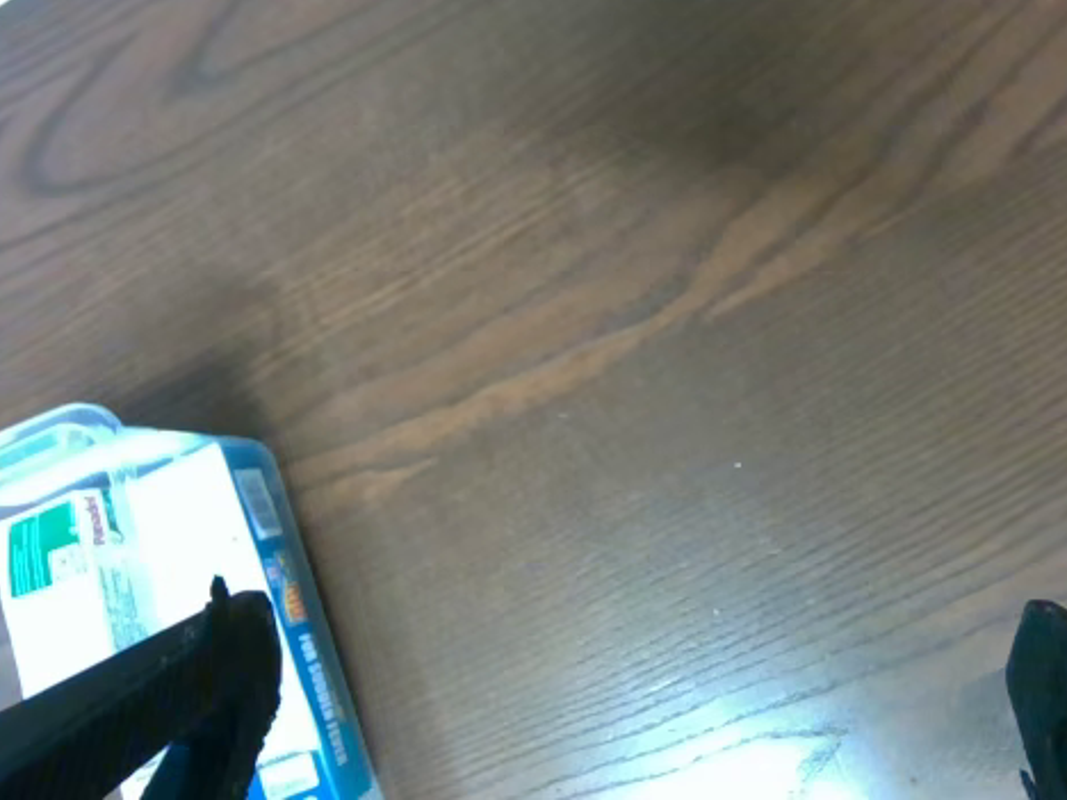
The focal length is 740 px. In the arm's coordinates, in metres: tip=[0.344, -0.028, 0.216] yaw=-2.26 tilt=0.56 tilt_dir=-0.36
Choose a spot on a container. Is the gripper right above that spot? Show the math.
Container: at (90, 513)
Going straight down, the gripper lands at: (749, 521)
Error right in the image ≈ -0.273 m
Error up in the image ≈ -0.001 m
Image right, in the arm's axes = (cos(yaw), sin(yaw)) = (cos(-2.26), sin(-2.26)) = (-0.636, -0.772)
Image up, in the arm's axes = (-sin(yaw), cos(yaw)) = (0.772, -0.636)
Move = error right * image right + error up * image up = -0.273 * (-0.636, -0.772) + (-0.001) * (0.772, -0.636) = (0.173, 0.211) m
New position = tip + move = (0.344, -0.028) + (0.173, 0.211) = (0.517, 0.183) m
Length of the move = sqrt(0.173^2 + 0.211^2) = 0.273 m
Lined up (within 0.02 m)? 0.273 >= 0.02, so no
